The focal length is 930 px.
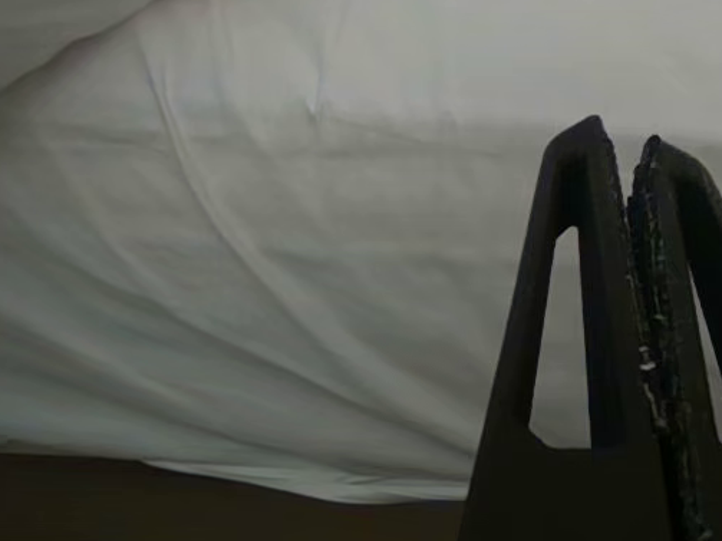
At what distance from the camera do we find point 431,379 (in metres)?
0.413

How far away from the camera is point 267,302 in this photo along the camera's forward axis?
407 mm

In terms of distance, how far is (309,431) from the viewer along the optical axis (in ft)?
1.523

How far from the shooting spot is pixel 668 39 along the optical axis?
33.0cm

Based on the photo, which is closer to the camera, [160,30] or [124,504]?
[160,30]

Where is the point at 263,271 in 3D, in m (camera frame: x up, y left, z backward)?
(0.000, 0.037, -0.397)

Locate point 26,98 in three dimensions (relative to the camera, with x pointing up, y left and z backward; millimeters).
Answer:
(70, 129, -399)

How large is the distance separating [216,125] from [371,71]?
0.211 ft

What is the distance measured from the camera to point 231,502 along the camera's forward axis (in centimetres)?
81.9

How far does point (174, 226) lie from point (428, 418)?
14.0 cm

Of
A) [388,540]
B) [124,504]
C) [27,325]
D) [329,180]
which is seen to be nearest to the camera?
[329,180]

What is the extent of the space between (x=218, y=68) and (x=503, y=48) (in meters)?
0.112

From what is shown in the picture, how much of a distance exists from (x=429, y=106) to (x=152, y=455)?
26.3 centimetres

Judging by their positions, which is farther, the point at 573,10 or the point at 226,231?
the point at 226,231

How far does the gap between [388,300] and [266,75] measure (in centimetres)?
10.2

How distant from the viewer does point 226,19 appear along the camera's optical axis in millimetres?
387

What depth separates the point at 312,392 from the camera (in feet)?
1.450

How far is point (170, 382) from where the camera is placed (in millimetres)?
461

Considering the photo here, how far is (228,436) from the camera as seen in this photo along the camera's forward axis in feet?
1.584

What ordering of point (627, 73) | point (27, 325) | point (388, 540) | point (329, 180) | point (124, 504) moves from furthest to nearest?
point (124, 504), point (388, 540), point (27, 325), point (329, 180), point (627, 73)

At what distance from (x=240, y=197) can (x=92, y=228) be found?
0.069 meters

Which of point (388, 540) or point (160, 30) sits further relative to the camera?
point (388, 540)

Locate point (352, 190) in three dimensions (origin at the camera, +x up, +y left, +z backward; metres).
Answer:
(0.031, 0.002, -0.366)
